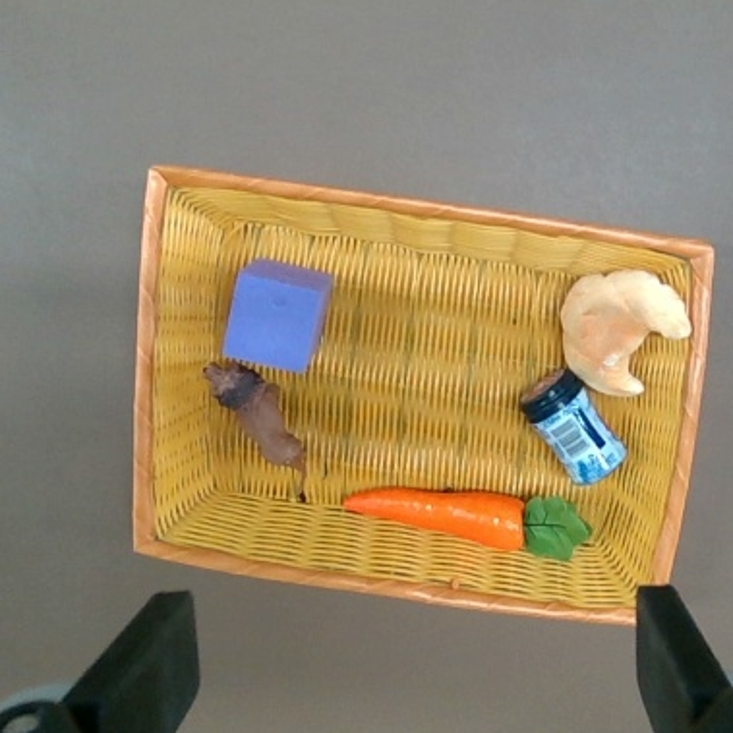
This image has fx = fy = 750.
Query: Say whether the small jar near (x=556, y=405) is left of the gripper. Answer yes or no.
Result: No.
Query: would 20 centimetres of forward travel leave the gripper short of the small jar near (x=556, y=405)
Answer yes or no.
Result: Yes.
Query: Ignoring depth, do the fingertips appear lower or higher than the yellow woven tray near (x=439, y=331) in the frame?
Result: Lower.
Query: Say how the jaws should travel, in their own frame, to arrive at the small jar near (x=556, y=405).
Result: 7.8 centimetres right, then 4.3 centimetres down, then 38.3 centimetres forward.
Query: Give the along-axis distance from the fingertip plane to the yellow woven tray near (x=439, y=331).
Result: Roughly 42.1 centimetres.
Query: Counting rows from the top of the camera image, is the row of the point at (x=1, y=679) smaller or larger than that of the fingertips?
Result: Larger.
